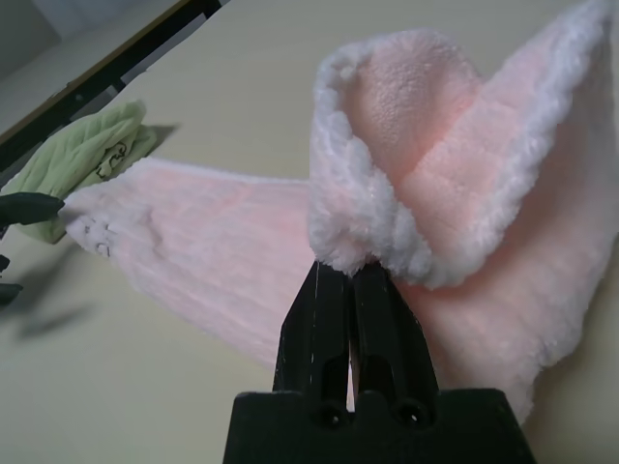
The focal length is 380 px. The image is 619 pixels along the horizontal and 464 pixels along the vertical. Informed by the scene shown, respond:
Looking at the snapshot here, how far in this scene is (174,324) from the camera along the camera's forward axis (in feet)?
0.756

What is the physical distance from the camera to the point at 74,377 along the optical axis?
232 mm

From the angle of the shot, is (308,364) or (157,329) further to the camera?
(157,329)

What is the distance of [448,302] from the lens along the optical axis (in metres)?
0.112

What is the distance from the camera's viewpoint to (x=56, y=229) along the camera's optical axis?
0.365m

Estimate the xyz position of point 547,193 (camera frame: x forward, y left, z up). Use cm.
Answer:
(11.8, -7.6, 1.2)

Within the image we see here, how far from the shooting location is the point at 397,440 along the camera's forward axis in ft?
0.190

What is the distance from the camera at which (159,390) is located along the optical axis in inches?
7.91

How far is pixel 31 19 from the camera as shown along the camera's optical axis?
1.813m

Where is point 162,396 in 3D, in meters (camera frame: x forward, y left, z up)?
(0.197, 0.074, -0.087)

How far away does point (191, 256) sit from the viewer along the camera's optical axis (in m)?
0.243

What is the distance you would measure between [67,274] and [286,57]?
34.4 cm

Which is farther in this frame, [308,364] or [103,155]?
[103,155]

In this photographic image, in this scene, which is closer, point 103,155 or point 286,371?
point 286,371

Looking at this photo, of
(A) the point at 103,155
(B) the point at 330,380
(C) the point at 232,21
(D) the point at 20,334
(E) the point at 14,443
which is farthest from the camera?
(C) the point at 232,21

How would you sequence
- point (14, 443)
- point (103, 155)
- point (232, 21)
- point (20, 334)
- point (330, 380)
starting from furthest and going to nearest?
point (232, 21) → point (103, 155) → point (20, 334) → point (14, 443) → point (330, 380)

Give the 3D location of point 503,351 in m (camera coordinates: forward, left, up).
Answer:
(0.107, -0.057, -0.034)

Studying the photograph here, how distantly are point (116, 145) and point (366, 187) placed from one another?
0.393 m

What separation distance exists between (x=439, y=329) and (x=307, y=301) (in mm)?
41

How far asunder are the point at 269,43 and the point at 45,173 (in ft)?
1.092

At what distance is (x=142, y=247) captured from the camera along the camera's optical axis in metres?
0.265

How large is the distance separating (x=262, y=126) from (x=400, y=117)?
0.259 meters

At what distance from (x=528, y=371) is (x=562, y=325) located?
0.067 ft
